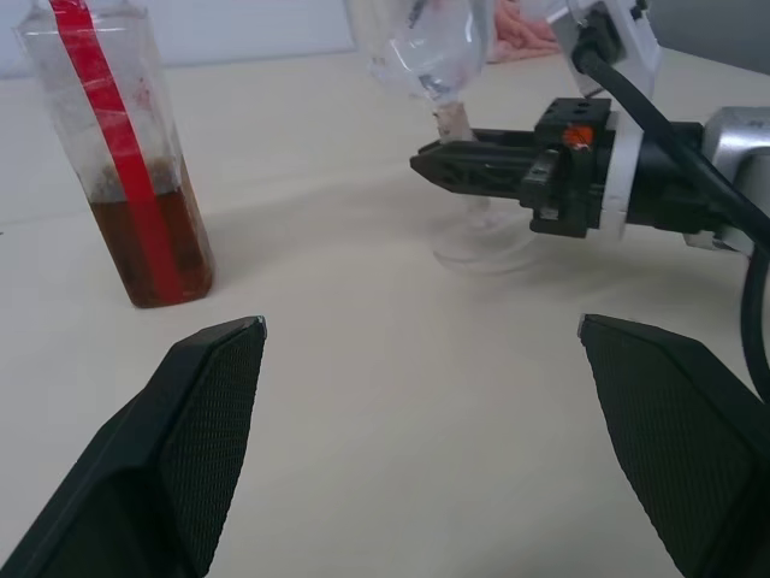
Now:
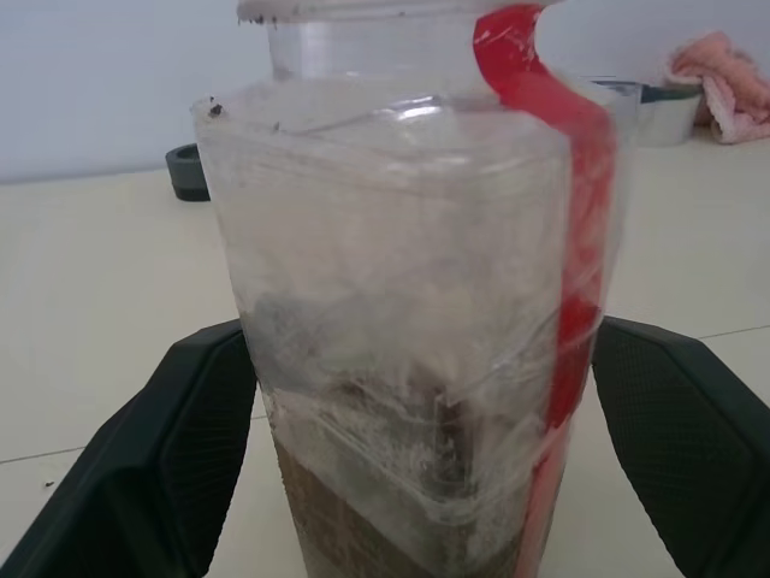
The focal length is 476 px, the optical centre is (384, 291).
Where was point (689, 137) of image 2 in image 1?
hidden
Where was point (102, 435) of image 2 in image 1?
on the gripper
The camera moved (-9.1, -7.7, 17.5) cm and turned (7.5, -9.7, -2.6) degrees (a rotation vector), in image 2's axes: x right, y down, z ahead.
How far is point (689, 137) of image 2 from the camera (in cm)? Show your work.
Same point in image 1: hidden, so can't triangulate
Depth by eye ~ 47.8 cm
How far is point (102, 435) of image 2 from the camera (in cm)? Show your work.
Same point in image 1: it moves with the camera, so can't triangulate
Depth by eye ~ 6.0 cm
